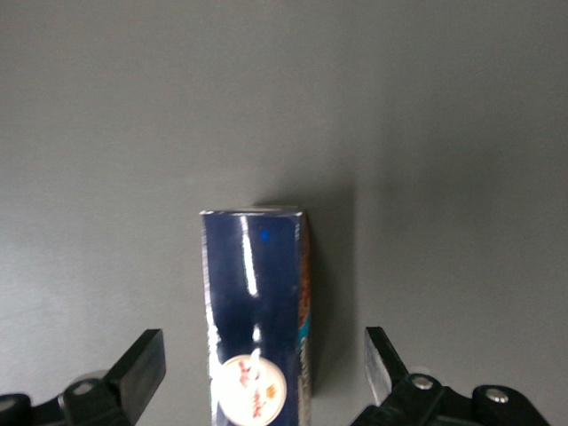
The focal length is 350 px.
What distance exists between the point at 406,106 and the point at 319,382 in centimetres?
22.5

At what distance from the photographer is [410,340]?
10.50 inches

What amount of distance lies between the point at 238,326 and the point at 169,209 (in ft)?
0.44

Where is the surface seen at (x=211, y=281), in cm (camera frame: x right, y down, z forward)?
(-4.1, 3.5, 18.7)

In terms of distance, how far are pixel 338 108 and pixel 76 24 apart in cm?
22.1

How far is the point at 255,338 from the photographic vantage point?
18.6cm

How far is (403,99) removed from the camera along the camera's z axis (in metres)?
0.26

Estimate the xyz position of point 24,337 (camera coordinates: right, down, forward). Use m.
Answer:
(-0.231, 0.106, 0.302)

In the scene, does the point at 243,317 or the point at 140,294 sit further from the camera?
the point at 140,294

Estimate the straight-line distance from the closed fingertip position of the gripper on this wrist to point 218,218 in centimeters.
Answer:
6.0

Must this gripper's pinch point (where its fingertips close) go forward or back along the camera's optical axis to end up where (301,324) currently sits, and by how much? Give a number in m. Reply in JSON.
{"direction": "forward", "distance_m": 0.029}

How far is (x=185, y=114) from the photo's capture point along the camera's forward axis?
27.5 centimetres

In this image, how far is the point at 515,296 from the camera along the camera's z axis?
10.17 inches

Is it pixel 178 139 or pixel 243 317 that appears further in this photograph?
pixel 178 139

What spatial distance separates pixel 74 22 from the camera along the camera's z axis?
10.87 inches

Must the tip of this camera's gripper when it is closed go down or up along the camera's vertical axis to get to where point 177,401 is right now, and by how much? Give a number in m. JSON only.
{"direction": "down", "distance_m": 0.104}

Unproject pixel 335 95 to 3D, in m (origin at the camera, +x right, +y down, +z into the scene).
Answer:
(0.038, -0.093, 0.262)

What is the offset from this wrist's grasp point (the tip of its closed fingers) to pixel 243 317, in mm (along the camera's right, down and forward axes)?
(-11, 2, 23)

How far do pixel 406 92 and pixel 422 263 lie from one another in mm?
129

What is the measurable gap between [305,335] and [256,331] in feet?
0.12

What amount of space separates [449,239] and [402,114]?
3.97 inches

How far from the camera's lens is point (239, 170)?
0.27 meters

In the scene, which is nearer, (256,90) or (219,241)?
(219,241)

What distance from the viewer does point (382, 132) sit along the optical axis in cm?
26.1

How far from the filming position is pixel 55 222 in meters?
0.29
